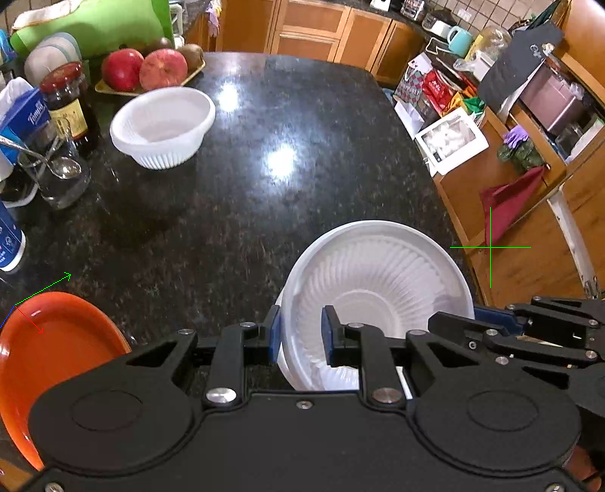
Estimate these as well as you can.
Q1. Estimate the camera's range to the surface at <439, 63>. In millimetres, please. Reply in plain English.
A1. The camera sees the surface at <439, 63> at a depth of 1604 millimeters.

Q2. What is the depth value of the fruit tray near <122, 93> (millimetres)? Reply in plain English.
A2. The fruit tray near <122, 93> sits 362 millimeters from the camera.

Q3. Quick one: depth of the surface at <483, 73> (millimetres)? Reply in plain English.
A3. Along the camera's viewing axis, the surface at <483, 73> is 1218 millimeters out.

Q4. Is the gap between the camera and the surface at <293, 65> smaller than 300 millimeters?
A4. No.

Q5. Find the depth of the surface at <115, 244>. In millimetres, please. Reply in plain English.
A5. From where the picture was taken, the surface at <115, 244> is about 260 millimeters away.

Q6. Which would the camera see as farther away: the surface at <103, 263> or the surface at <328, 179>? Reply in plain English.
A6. Of the surface at <103, 263> and the surface at <328, 179>, the more distant from the viewpoint is the surface at <328, 179>.

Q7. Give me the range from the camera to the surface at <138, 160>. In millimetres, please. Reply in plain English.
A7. The surface at <138, 160> lies at roughly 279 millimeters from the camera.

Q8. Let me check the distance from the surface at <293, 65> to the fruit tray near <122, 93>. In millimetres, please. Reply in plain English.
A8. The segment joining the surface at <293, 65> and the fruit tray near <122, 93> has a length of 349 millimeters.

